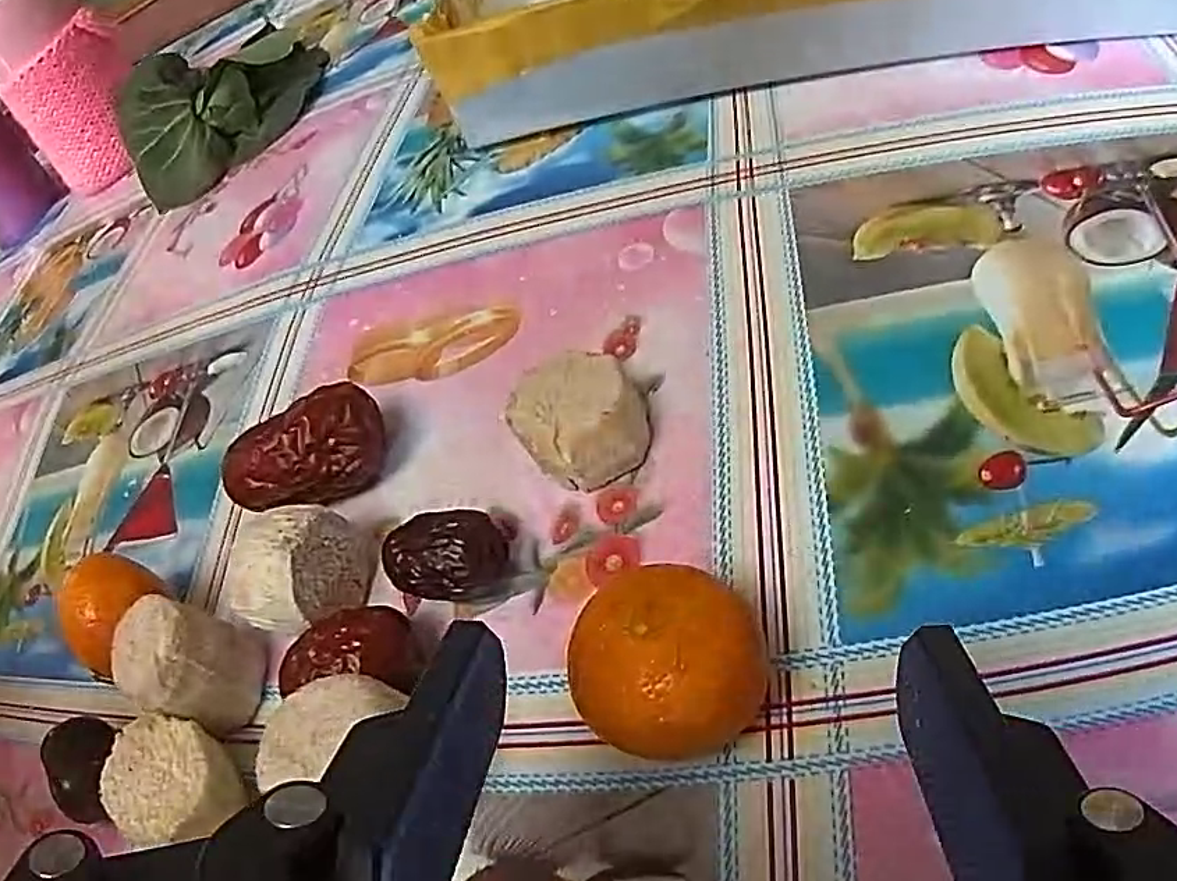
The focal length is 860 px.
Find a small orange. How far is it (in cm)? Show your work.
Location: (666, 652)
Edges: (568, 681), (762, 642)
Size in the image = sqrt((762 - 568)^2 + (681 - 642)^2) = 198 px
True size ≈ 3.3 cm
Distance from the camera = focal length * true size / size in the image = 860 * 3.3 / 198 = 14.3 cm
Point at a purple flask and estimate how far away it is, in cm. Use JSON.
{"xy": [0, 187], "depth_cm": 42.7}
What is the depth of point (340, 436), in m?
0.19
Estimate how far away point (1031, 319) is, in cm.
17.9
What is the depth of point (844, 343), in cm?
18.9
